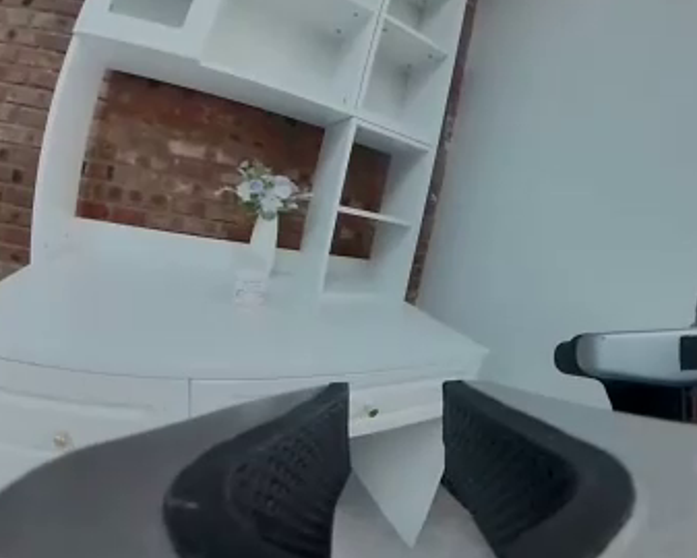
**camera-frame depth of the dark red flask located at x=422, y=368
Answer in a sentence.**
I can't tell, because I don't see any dark red flask.

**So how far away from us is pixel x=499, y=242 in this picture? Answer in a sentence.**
I'd say 106.8 cm.

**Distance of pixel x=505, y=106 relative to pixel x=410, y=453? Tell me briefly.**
Straight line: 133.1 cm.

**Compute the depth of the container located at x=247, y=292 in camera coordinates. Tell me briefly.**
68.7 cm or so.

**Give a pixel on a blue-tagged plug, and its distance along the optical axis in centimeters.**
This image doesn't seem to have a blue-tagged plug in it.

